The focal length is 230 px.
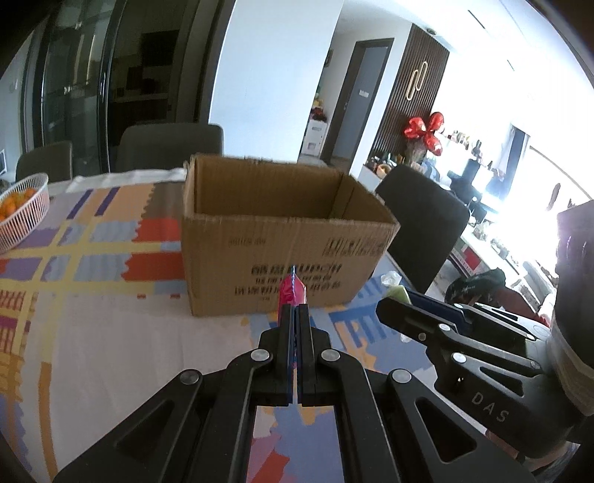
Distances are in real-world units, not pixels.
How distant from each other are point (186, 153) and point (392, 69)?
2.470m

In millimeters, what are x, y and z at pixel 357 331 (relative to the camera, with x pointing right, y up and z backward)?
(90, -112, -301)

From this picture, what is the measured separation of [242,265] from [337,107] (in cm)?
358.3

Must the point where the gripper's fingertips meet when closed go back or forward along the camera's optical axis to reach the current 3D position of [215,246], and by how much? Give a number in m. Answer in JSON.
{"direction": "forward", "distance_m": 0.058}

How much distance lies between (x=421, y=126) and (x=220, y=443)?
2841mm

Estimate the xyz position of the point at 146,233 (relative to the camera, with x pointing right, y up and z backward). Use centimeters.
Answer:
(-26.2, 3.4, -34.4)

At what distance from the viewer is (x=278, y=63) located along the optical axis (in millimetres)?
950

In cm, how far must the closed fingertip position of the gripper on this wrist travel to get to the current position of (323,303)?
19.1

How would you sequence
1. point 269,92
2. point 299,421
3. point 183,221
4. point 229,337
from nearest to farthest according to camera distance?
point 183,221 → point 299,421 → point 229,337 → point 269,92

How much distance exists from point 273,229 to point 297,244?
0.100 ft

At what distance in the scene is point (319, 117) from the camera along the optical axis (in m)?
3.168

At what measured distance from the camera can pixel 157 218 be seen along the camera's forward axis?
38.2 centimetres

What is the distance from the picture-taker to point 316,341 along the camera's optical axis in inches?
3.63

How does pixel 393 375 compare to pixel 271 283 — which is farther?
pixel 271 283

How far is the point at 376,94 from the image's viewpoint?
2.058m

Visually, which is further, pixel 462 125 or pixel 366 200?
pixel 462 125

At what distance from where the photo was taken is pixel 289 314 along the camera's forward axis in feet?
0.354

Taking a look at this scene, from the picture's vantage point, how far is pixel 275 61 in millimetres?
937

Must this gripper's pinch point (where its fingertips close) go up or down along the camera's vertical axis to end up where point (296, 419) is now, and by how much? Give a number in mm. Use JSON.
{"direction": "down", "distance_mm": 142}

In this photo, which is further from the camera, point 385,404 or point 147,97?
point 147,97

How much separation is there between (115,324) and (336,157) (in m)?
3.799

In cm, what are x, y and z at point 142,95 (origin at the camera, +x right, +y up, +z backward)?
(-202.5, 209.6, -197.9)

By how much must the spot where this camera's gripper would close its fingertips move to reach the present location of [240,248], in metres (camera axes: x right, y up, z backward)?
(-0.047, 0.038, -0.068)

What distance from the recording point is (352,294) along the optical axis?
31.6cm

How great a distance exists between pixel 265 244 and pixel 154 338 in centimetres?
17.8

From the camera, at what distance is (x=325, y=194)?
35.6 cm

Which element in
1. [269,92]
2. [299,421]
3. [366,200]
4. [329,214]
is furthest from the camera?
[269,92]
